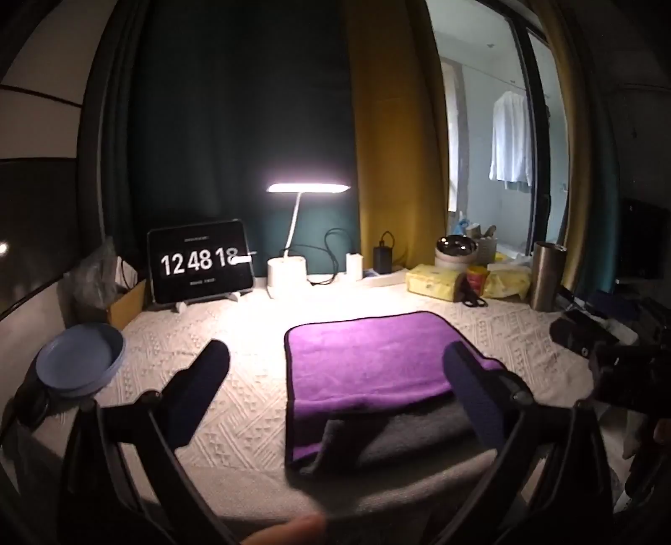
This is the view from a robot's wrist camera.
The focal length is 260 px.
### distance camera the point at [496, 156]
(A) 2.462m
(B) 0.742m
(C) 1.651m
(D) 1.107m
(C) 1.651m

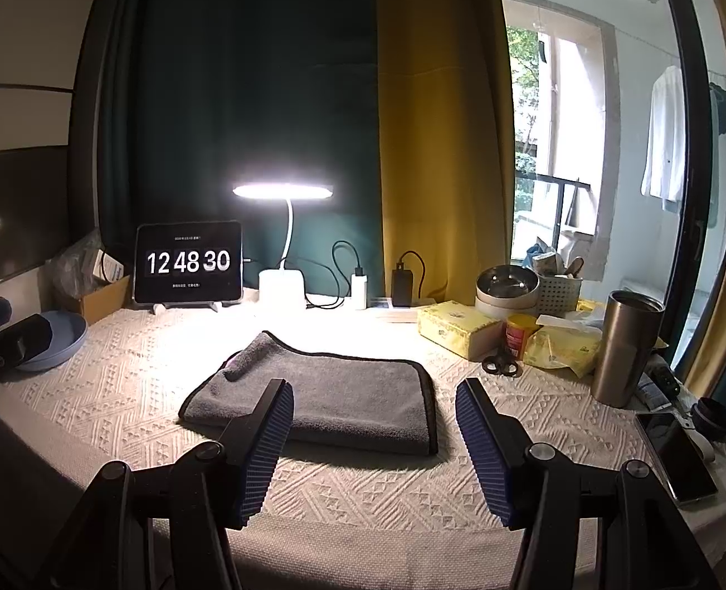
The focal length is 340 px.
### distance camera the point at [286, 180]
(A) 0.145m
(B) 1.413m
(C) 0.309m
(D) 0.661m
(D) 0.661m

